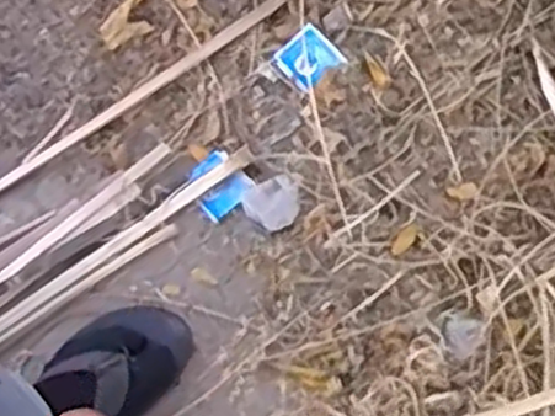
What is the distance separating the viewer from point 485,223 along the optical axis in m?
0.873

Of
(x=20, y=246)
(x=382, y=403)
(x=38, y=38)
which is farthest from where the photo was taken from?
(x=38, y=38)

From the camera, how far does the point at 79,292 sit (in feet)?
2.994

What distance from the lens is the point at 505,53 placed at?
934 mm

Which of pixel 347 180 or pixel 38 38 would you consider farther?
pixel 38 38

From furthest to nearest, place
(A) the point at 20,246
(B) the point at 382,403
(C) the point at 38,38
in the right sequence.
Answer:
(C) the point at 38,38 → (A) the point at 20,246 → (B) the point at 382,403

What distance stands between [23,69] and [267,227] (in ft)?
1.122

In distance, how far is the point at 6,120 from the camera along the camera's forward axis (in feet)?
3.282

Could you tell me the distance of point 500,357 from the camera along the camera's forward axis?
0.837 m

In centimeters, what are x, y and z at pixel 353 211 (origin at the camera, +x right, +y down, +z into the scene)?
(7.9, 0.3, 91.6)

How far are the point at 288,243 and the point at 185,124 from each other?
182mm

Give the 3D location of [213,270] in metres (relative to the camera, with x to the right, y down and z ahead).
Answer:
(-0.065, 0.064, 0.920)

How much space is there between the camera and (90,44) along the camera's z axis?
3.324 feet

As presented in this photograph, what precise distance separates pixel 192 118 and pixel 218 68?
6.3 cm

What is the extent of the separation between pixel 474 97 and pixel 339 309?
0.263 metres

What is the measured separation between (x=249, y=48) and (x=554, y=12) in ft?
1.093

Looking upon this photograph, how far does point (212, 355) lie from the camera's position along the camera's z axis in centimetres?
87.6

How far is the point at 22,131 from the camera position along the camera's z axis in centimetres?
99.6

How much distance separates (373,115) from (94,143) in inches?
12.00

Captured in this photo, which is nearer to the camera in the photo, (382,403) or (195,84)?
(382,403)

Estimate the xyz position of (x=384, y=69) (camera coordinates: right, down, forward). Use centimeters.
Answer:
(11.5, -14.9, 95.4)

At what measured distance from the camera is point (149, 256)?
3.045 feet
